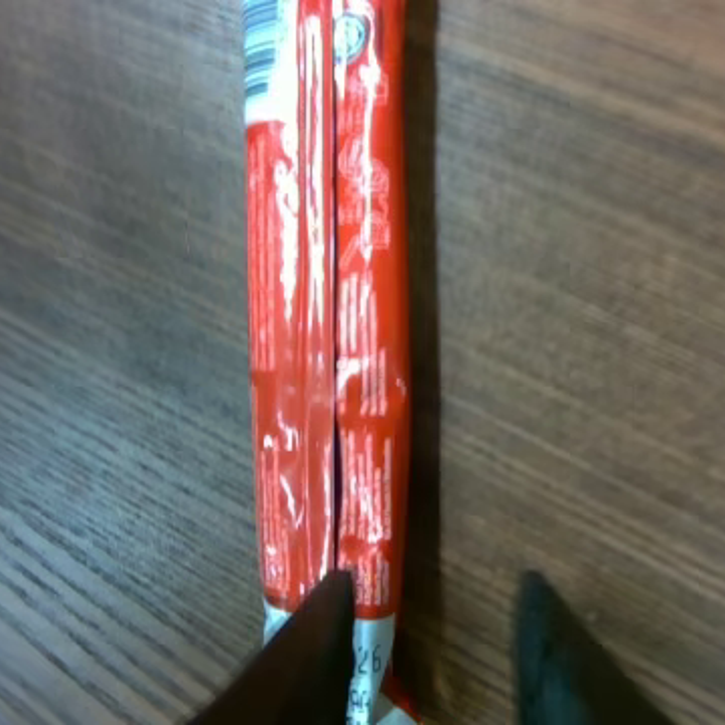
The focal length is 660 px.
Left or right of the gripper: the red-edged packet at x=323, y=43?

Should be left.

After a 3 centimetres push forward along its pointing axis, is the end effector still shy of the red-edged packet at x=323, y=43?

yep

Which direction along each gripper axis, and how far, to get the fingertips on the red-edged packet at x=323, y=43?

Move the gripper 1.8 centimetres left, 7.4 centimetres up and 4.4 centimetres forward.

